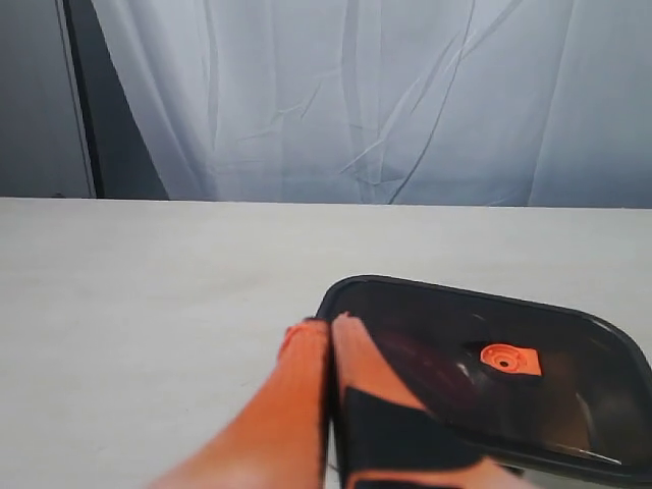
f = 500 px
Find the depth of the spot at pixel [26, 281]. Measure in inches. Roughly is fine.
20 in
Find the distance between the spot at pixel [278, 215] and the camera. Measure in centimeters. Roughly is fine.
66 cm
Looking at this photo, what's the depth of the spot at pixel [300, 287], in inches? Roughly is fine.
20 in
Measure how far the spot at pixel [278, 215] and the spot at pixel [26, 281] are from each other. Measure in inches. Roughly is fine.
11 in
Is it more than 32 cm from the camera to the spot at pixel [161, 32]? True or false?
true
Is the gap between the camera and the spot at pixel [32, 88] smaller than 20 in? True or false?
false
